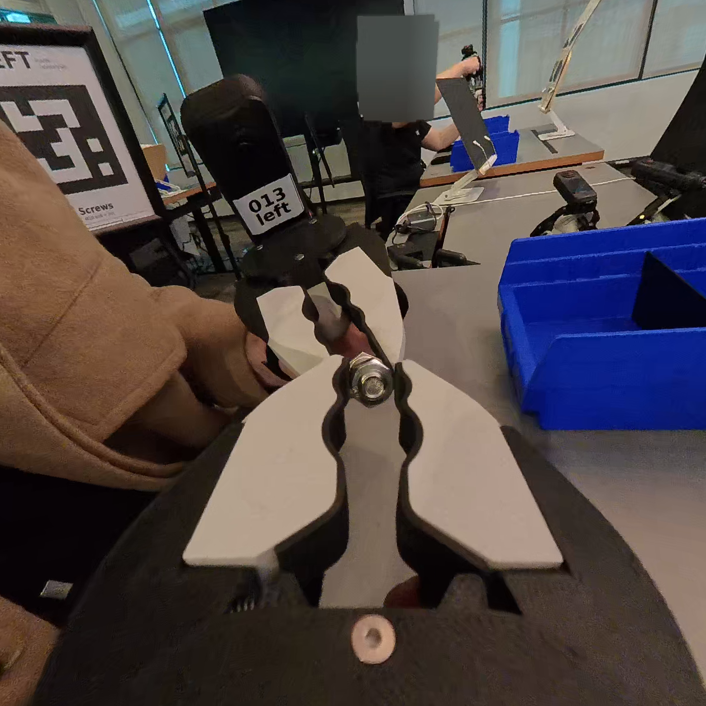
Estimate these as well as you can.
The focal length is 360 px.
Measured from the camera, the spot at pixel (102, 159) is 29.3in away.
The distance from the spot at pixel (700, 447) to the spot at pixel (667, 479) is 1.8in.
Checking the spot at pixel (318, 70) against the spot at pixel (700, 447), the one with less depth is the spot at pixel (700, 447).
The spot at pixel (667, 479) is at a depth of 9.5in.
The spot at pixel (163, 576) sits 2.3in from the camera.
The range from the camera to the spot at pixel (380, 457) is 12.3in.
The distance from the camera to the spot at pixel (308, 99) is 141.7in.
